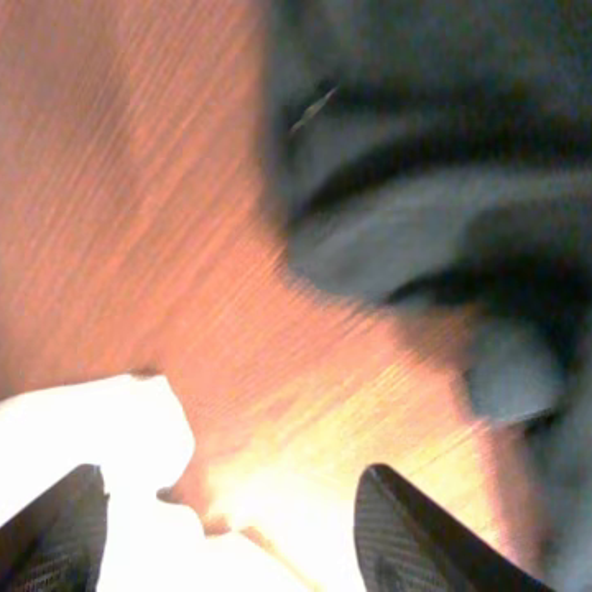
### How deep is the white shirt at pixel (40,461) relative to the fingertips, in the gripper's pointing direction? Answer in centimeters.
24.7cm forward.

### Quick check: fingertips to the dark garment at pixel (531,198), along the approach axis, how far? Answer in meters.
Approx. 0.160m.

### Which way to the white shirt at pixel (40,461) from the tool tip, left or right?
I'd say left.

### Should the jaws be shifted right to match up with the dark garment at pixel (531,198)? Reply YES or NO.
YES.

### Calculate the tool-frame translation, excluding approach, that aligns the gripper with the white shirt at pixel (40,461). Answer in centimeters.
Go 14.9cm left and 21.7cm down.

